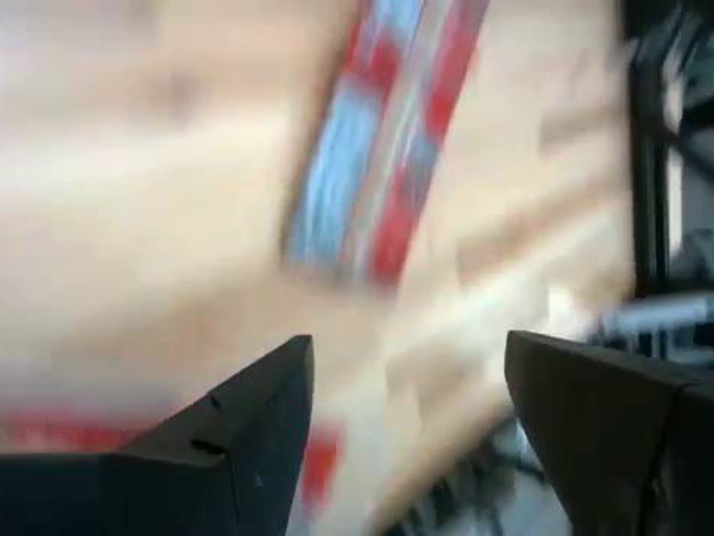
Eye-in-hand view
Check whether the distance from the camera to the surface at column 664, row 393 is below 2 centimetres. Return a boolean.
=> False
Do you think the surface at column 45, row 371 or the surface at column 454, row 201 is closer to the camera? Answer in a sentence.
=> The nearer to the camera, of the surface at column 45, row 371 and the surface at column 454, row 201, is the surface at column 45, row 371.
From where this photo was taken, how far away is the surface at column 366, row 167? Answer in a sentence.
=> The scene depth at the surface at column 366, row 167 is 34.4 centimetres.
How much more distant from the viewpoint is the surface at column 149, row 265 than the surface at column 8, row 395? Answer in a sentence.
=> The extra depth of the surface at column 149, row 265 over the surface at column 8, row 395 is 3.9 centimetres.
